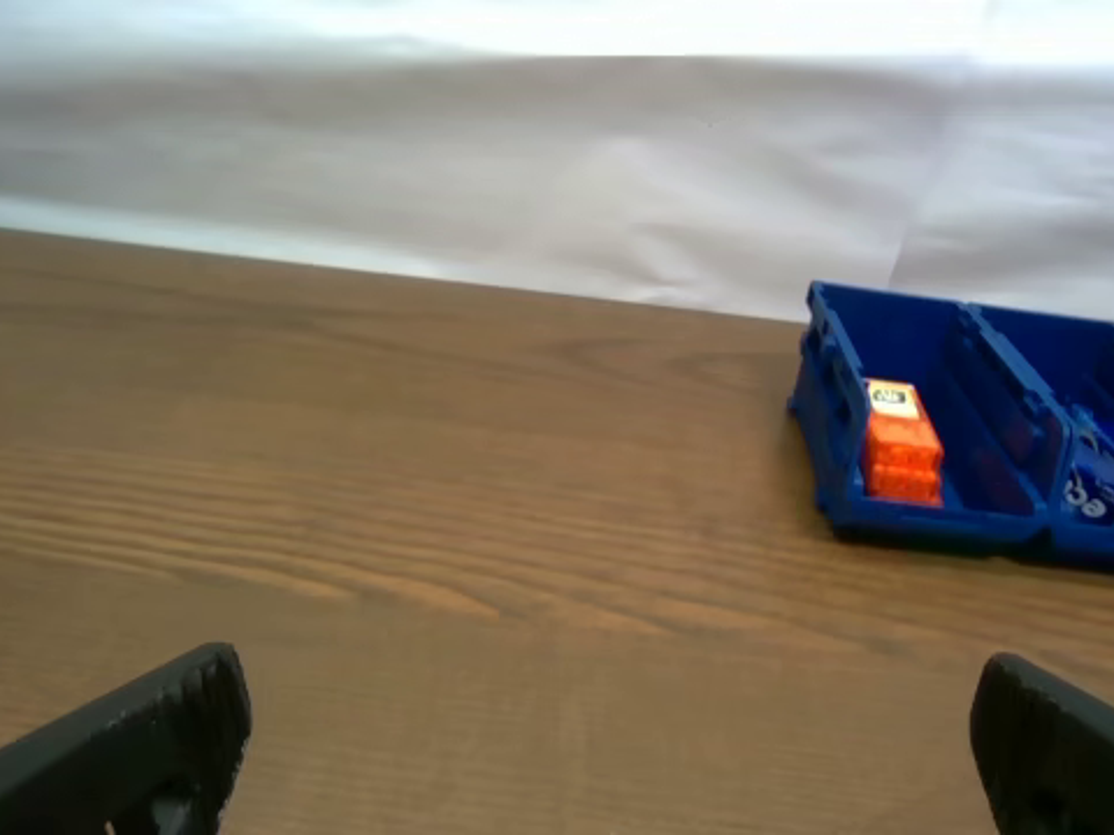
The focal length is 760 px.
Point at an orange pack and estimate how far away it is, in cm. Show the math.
Location: (901, 444)
Edge pixels: (866, 441), (938, 441)
Apparent size = 938 - 866 = 72 px
Real size ≈ 3.8 cm
Distance = focal length · real size / apparent size = 760 · 3.8 / 72 = 40.1 cm
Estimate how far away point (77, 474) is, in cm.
36.9
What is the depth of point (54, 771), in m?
0.07
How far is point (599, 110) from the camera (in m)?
0.55
